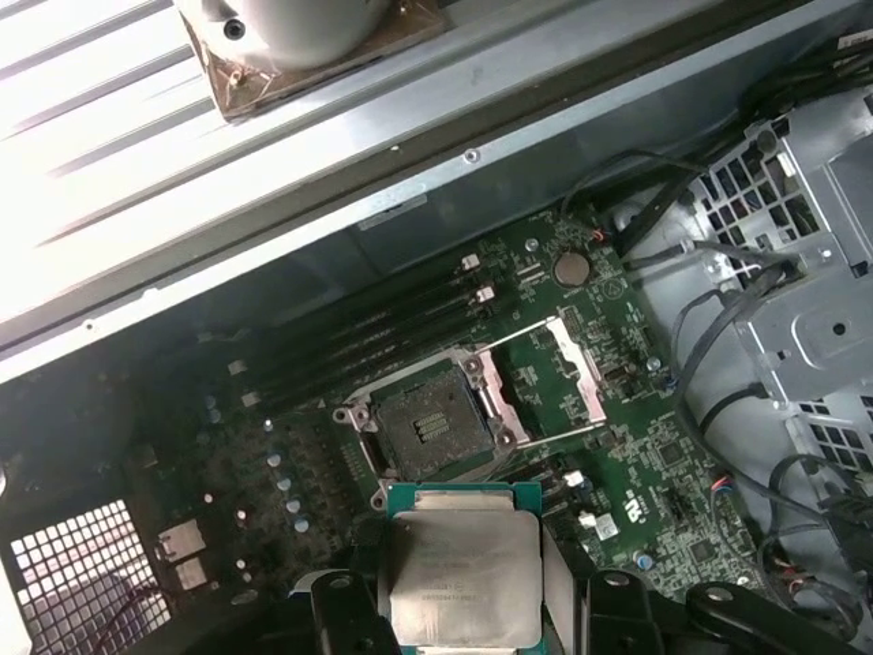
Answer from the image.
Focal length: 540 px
Does the width of the chip seen at (431, 422) exceed 3 cm?
Options: Yes | No
Yes
Depth of the chip seen at (431, 422) from the viewer?
Options: 17.6 cm | 31.8 cm | 57.4 cm
31.8 cm
